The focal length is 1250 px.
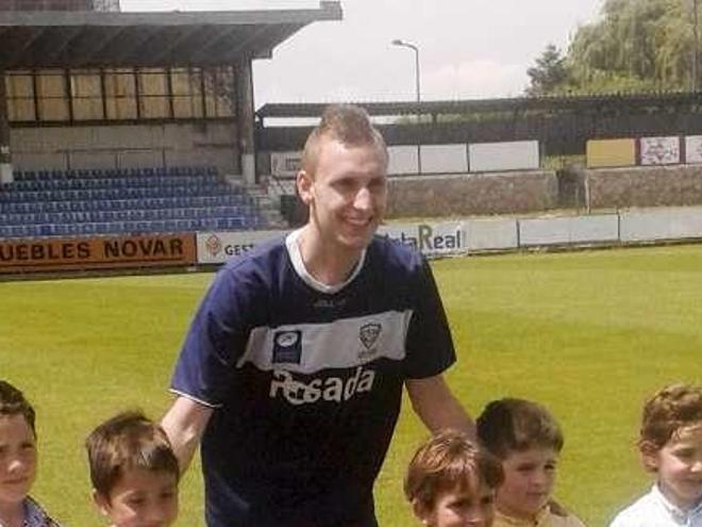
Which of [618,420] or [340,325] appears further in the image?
[618,420]

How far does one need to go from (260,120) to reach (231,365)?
4497 centimetres

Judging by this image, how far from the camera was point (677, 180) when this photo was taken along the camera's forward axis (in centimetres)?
5277

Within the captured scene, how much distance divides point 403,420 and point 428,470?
27.3 ft

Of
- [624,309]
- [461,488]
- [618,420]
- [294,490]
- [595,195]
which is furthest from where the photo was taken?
[595,195]

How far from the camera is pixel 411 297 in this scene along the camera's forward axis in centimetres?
409

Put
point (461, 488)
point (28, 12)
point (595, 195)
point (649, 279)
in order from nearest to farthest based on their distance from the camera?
point (461, 488) → point (649, 279) → point (28, 12) → point (595, 195)

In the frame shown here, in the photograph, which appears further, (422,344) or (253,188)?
(253,188)

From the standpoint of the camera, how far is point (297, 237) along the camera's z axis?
13.1 feet

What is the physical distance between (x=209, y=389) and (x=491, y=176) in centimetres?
4765

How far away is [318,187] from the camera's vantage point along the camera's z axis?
3680mm

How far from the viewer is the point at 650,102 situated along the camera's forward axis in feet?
177

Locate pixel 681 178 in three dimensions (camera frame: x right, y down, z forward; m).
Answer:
(13.94, -3.59, 52.84)

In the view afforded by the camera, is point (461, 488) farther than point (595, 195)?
No

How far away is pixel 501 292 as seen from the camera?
80.0ft

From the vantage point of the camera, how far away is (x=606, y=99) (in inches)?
2098

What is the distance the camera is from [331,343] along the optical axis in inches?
155

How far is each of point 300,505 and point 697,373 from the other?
404 inches

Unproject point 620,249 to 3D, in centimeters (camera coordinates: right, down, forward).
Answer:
(838, -43, 3892)

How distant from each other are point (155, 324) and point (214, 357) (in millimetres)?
16285

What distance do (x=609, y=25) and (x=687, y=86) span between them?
7.04 meters

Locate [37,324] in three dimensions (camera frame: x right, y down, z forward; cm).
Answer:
(-518, 100, 2068)

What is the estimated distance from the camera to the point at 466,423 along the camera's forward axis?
13.6 ft
